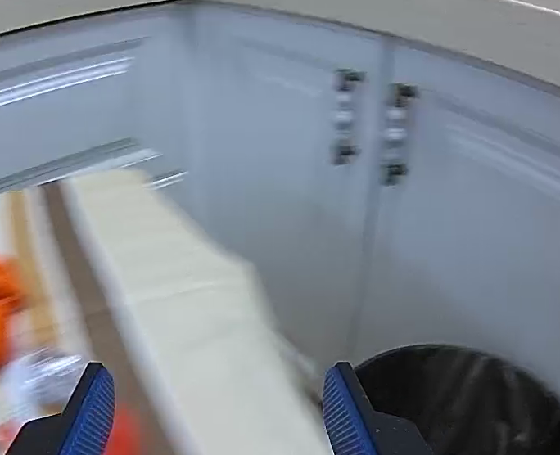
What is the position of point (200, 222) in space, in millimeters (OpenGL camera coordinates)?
(-155, 11, -990)

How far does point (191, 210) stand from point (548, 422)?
728 mm

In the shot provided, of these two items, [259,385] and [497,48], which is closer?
[259,385]

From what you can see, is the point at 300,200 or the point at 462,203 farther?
the point at 300,200

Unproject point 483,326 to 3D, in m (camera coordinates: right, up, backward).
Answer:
(0.234, -0.109, -0.536)

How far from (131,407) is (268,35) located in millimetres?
548

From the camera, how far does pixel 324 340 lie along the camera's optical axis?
803 mm

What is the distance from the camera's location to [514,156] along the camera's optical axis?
0.445 m

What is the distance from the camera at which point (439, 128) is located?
504mm

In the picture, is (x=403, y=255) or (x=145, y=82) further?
(x=145, y=82)

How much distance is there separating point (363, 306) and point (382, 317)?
0.126 feet

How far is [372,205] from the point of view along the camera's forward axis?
0.620 meters

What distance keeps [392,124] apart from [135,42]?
1.456 feet

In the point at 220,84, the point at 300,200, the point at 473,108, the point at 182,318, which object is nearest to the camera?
the point at 182,318

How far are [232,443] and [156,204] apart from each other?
24.1 cm

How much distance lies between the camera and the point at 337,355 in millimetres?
793

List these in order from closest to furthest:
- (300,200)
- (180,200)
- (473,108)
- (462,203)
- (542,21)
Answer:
(542,21) < (473,108) < (462,203) < (300,200) < (180,200)

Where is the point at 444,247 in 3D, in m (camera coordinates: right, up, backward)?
(0.186, -0.021, -0.552)

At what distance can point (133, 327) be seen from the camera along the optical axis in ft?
0.943

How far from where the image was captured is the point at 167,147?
0.868 meters

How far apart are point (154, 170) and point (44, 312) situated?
60.0cm

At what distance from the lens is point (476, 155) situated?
1.570ft

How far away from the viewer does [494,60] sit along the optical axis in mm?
399
